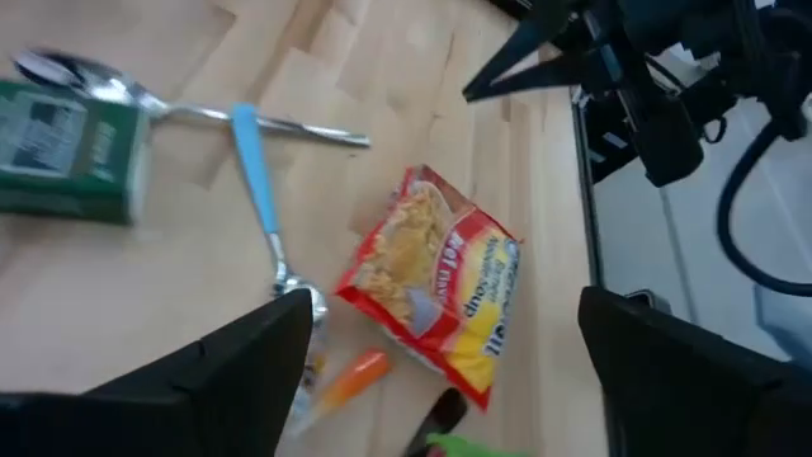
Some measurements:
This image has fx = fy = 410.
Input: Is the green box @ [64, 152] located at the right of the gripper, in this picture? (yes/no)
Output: no
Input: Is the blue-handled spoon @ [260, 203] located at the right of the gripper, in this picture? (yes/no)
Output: no
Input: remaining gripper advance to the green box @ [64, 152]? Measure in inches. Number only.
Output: 3
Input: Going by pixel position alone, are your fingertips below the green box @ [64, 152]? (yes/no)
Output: yes
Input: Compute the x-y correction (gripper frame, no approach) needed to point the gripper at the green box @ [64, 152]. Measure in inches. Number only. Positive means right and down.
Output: [-7, -1]
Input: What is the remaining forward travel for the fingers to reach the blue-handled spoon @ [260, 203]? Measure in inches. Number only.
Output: 6
